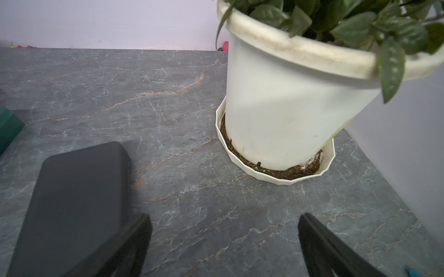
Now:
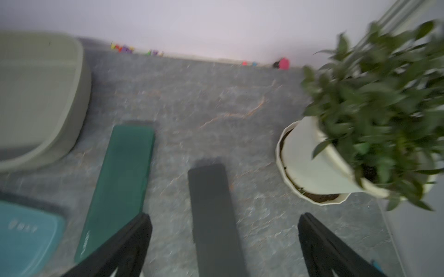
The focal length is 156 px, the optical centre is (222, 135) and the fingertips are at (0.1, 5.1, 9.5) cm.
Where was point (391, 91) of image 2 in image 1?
out of view
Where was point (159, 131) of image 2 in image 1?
[34, 119]
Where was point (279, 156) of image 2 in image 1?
[222, 129]
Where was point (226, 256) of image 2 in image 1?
out of view
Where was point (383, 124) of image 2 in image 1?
out of view
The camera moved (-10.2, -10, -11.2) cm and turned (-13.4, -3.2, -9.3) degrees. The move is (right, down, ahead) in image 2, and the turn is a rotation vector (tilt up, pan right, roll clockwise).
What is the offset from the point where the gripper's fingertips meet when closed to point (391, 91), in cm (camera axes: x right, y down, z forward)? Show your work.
Same point in image 1: out of view, so can't triangulate
Depth ≈ 13.8 cm
Right of the camera ≈ 15.0 cm
Down from the camera ≈ -3.6 cm
From the fingertips = (right, down, depth) − fingertips = (15.0, -3.6, 13.8) − (0.1, 5.1, 9.5) = (14.9, -8.7, 4.3) cm
If I closed now, would that point be between the fingertips? no
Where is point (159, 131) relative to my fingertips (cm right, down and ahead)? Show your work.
Same point in image 1: (34, 119)
Lens distortion: small
Without the rotation = (34, 119) rotated by (13.4, 3.2, 9.3) degrees = (49, 52)
Parallax in x = 49 − 159 = -110 px
Pixels from centre = 49 − 222 = -173 px
Depth = (focal length × move right − pixels from centre × move ahead) / parallax = (156 × (-10.2) − (-173) × (-11.2)) / (-110) = (-1591.2 − 1937.6) / (-110) = -3528.8 / (-110) = 32.1 cm
Right of the camera = (x − centre x) × depth / focal length = (159 − 222) × 32.1 / 156 = -13.0 cm
Down from the camera = (y − centre y) × depth / focal length = (131 − 135) × 32.1 / 156 = -0.8 cm
From the fingertips = (right, down, depth) − fingertips = (-13.0, -0.8, 32.1) − (0.1, 5.1, 9.5) = (-13.1, -5.9, 22.6) cm
If I closed now, would that point be between the fingertips? no
